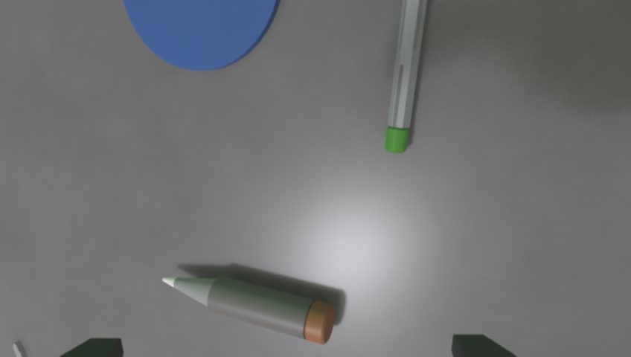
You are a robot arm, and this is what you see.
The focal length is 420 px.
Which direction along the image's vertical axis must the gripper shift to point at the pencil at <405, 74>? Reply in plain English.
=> Move up in the image.
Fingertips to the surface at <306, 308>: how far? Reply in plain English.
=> Distance is 11 centimetres.
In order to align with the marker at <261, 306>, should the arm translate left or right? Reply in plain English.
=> I'd say left.
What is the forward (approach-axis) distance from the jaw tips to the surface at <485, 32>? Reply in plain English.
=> 9 centimetres more.
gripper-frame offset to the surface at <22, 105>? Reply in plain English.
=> The fingertips need to go 17 centimetres to the left, 2 centimetres up and 18 centimetres forward.
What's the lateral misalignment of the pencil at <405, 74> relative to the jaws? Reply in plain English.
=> Something like 4 centimetres to the right.
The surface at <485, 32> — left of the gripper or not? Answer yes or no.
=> no
